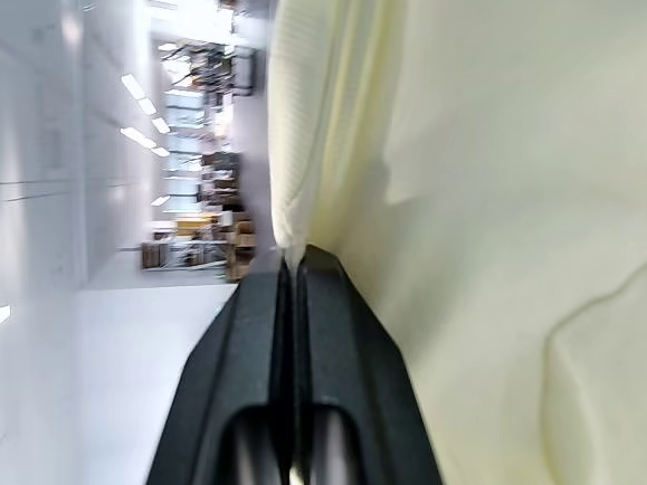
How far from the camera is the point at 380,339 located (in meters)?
0.064

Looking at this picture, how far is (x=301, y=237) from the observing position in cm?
7.4

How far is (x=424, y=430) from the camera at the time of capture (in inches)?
2.16

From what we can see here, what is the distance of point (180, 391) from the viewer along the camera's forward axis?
5.9 cm

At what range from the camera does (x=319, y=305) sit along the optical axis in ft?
0.219

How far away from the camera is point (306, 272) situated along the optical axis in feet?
0.242

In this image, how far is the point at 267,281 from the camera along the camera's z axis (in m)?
0.072

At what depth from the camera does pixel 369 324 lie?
0.065 meters
